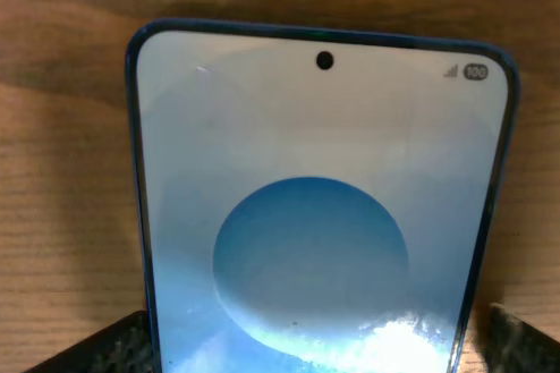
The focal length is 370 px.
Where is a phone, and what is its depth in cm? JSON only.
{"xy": [321, 135], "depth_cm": 7.2}
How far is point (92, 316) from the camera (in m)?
0.10
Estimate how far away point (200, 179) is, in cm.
7.4
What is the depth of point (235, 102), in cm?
7.0
